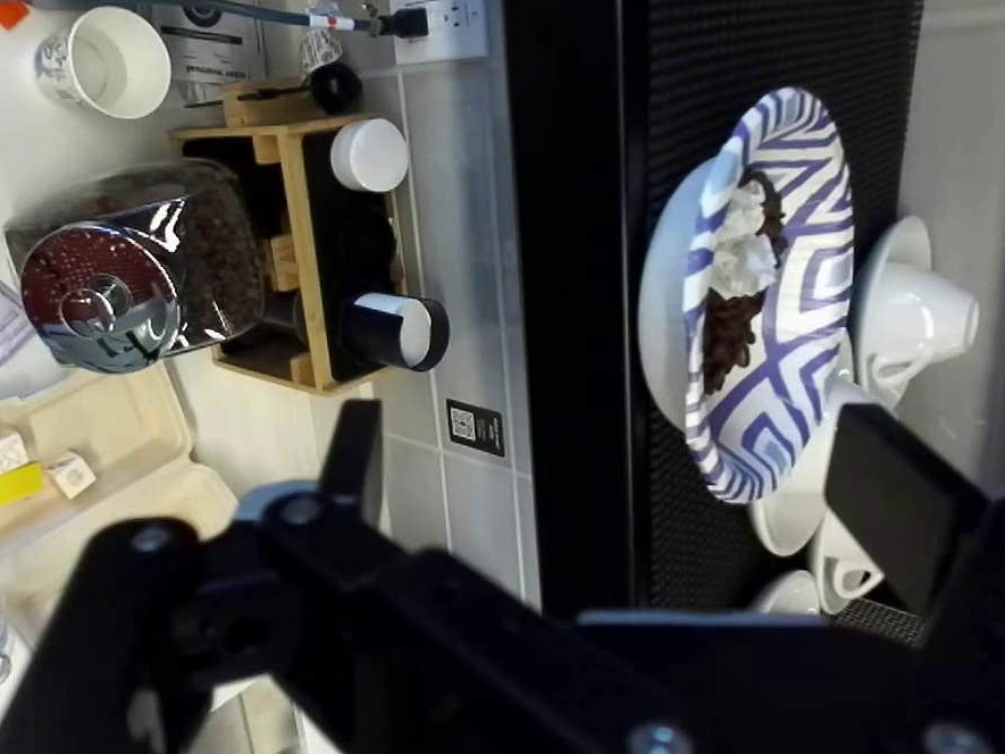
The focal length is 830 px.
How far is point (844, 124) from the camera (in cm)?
42.5
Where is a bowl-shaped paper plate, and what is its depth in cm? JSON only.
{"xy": [747, 422], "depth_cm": 34.2}
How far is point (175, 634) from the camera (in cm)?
9.8
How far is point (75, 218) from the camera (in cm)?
68.3
